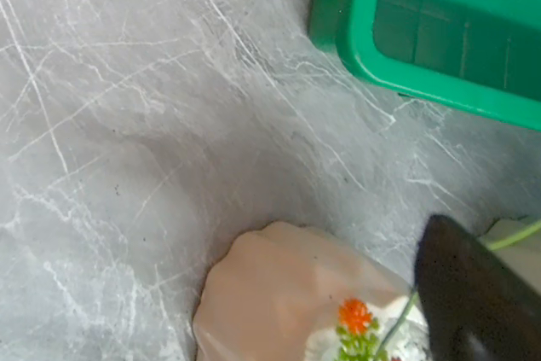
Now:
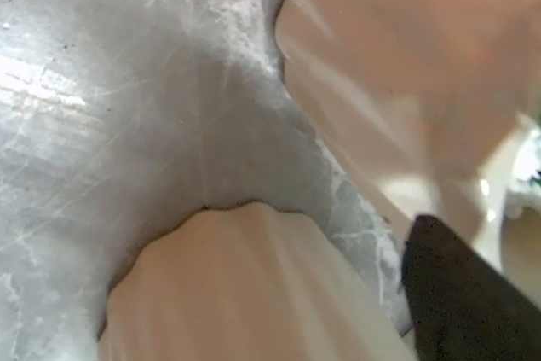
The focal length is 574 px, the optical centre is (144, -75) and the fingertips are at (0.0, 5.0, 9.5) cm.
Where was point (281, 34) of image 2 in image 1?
out of view
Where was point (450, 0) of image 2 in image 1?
[256, 345]
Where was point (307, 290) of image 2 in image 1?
out of view
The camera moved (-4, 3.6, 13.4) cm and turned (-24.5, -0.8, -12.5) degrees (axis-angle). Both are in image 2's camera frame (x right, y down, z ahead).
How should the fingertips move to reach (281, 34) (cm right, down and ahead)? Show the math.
Match in image 1: out of view, so can't triangulate
Depth by eye: about 17.0 cm
Right of the camera: about 4.1 cm
Down from the camera: about 3.0 cm
Offset = (right, down, depth) - fingertips = (4.1, 3.0, 17.0) - (0.0, 5.0, 9.5) = (4.1, -2.0, 7.5) cm
Between the fingers? no
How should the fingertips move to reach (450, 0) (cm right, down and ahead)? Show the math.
Match in image 1: (256, 345)
Lens distortion: small
Without the rotation = (256, 345) rotated by (24.5, 0.8, 12.5) degrees = (190, 57)
Shift in x = 190 - 450 = -260 px
Pixels from centre = 190 - 144 = 46 px
Depth = (focal length * move right - pixels from centre * move ahead) / shift = (574 * (-4) - 46 * 13.4) / (-260) = (-2296 - 616.4) / (-260) = -2912.4 / (-260) = 11.2 cm
Right of the camera = (x - centre x) * depth / focal length = (450 - 144) * 11.2 / 574 = 6.0 cm
Down from the camera = (y - centre y) * depth / focal length = (0 - (-75)) * 11.2 / 574 = 1.5 cm
Offset = (right, down, depth) - fingertips = (6.0, 1.5, 11.2) - (0.0, 5.0, 9.5) = (6.0, -3.5, 1.7) cm
Between the fingers? no
